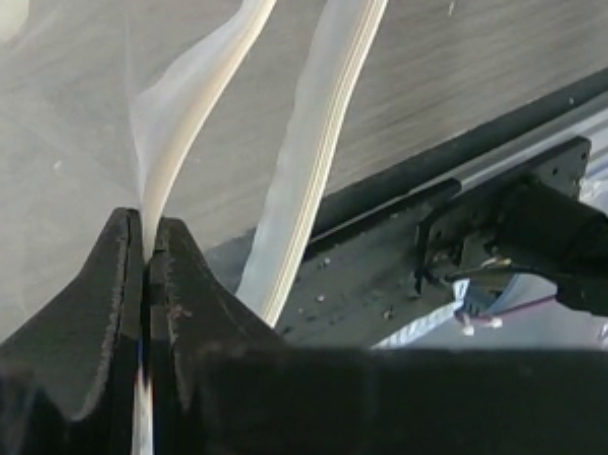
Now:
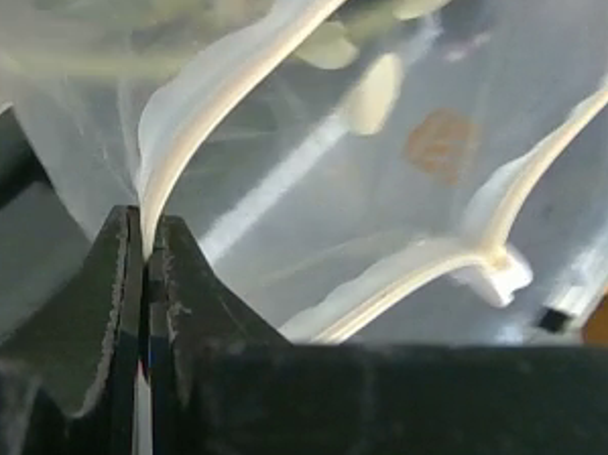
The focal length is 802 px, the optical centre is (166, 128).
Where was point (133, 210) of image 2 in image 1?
on the gripper
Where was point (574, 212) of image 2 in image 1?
out of view
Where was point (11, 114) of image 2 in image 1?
hidden
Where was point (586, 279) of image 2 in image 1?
out of view
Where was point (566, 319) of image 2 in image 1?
out of view
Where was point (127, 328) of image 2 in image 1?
on the gripper
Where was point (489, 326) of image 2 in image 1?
out of view
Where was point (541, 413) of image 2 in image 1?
on the gripper
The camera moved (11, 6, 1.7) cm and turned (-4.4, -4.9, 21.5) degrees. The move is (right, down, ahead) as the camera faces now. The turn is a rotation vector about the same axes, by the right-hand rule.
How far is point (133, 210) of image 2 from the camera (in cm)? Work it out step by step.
Same point in image 1: it moves with the camera, so can't triangulate
Depth ≈ 14.4 cm
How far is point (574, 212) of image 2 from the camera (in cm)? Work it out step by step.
Same point in image 1: out of view, so can't triangulate
Depth ≈ 81.3 cm
